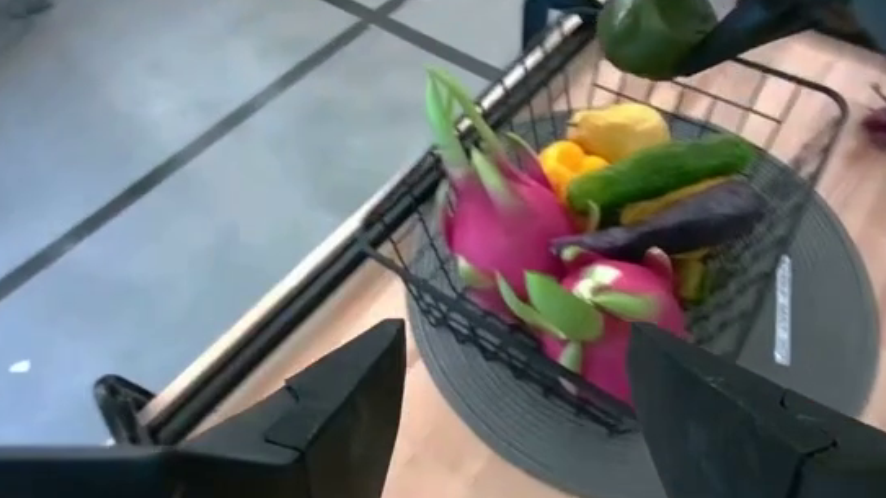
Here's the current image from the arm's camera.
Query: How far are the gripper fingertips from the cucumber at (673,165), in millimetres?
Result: Approximately 309 millimeters
